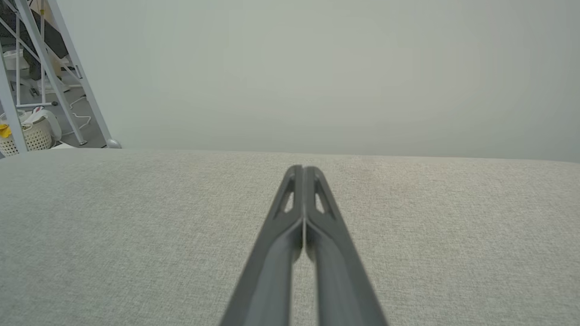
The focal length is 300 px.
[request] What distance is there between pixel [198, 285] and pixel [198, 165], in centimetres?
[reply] Roughly 19.6 centimetres.
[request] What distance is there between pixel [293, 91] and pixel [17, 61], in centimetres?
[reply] Roughly 216.7 centimetres.
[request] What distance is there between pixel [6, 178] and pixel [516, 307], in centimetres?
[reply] Roughly 62.6 centimetres.
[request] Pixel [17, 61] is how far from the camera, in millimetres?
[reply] Roughly 1772 millimetres.
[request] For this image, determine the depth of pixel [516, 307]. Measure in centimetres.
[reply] Roughly 20.9 centimetres.
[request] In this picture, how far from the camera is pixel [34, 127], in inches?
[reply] Roughly 46.0 inches.
